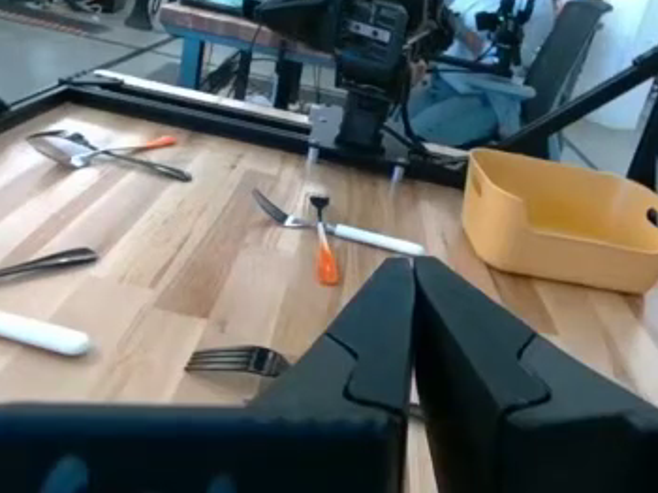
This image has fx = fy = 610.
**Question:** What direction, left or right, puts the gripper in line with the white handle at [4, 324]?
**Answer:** Left

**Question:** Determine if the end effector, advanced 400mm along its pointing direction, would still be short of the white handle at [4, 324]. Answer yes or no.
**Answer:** No

